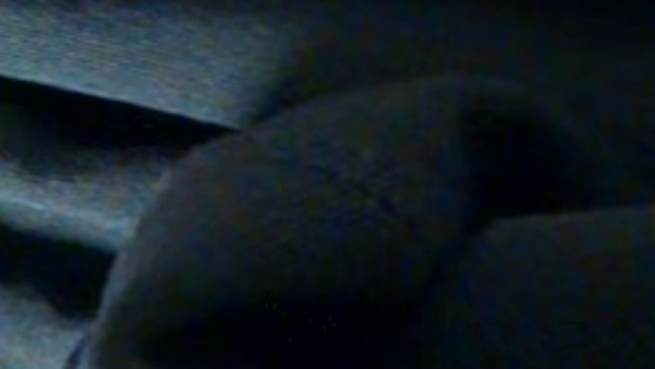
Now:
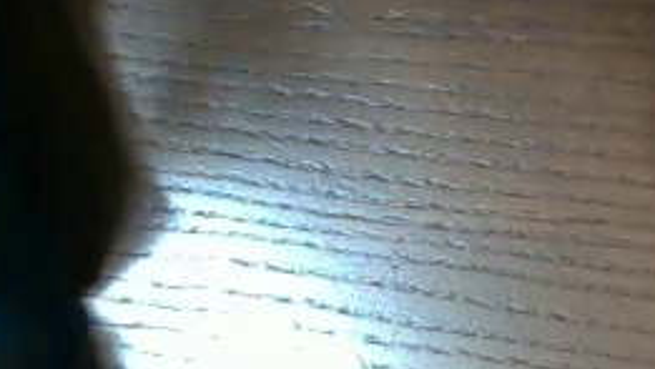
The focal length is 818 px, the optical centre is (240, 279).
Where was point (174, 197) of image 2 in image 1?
out of view
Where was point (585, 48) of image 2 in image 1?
out of view
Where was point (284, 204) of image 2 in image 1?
out of view
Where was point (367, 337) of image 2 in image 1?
out of view
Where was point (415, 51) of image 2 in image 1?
out of view
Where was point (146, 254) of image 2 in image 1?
out of view
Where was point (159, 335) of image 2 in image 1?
out of view
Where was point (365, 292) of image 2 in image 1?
out of view
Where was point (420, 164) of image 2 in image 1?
out of view
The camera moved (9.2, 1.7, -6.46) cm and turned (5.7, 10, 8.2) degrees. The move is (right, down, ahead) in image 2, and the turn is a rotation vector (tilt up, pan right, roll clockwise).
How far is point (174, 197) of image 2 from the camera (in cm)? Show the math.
Same point in image 1: out of view, so can't triangulate
Depth ≈ 14.6 cm
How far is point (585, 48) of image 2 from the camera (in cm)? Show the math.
Same point in image 1: out of view, so can't triangulate
Depth ≈ 12.3 cm
